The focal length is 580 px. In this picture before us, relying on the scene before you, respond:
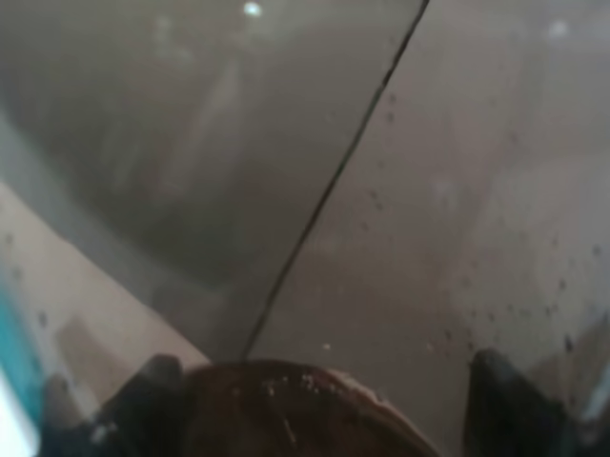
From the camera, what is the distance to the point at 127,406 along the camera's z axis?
104 mm

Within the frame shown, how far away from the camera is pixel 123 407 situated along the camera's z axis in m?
0.103

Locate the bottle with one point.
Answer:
(295, 409)

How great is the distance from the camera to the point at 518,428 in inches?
4.18
